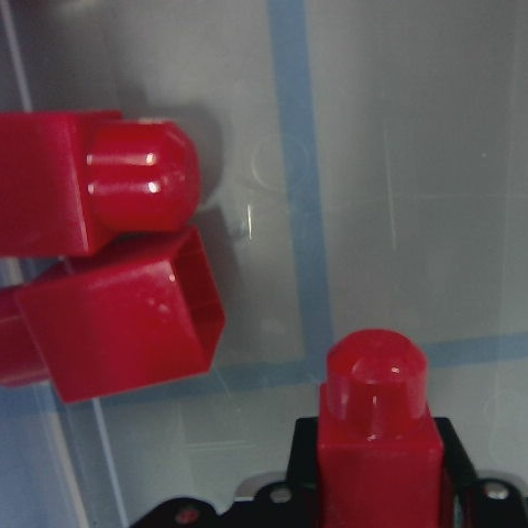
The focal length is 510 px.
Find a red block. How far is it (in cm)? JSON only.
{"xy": [69, 180], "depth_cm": 11.0}
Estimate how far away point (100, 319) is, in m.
0.118
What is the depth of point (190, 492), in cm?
18.1
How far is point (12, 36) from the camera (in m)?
0.134
